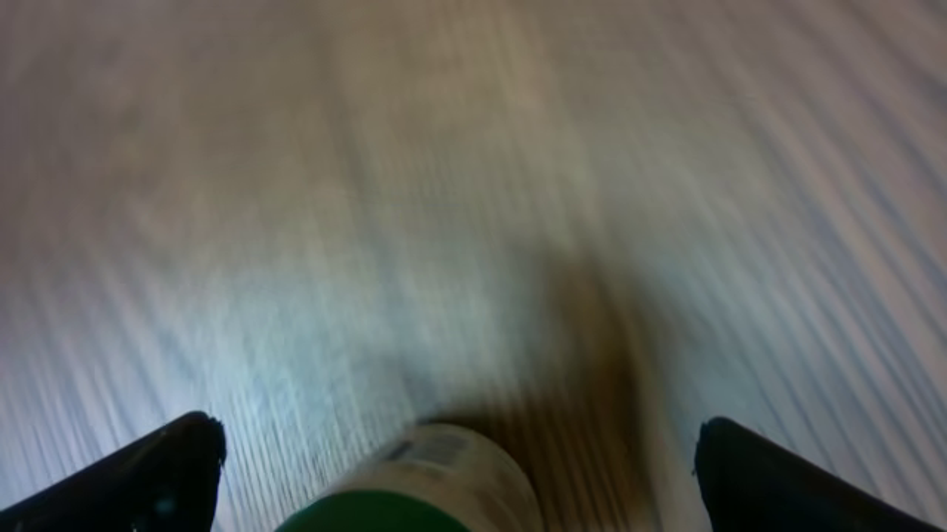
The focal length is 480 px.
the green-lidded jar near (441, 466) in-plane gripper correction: Left 0.007 meters, down 0.028 meters.
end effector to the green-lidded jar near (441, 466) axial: 0.019 meters.
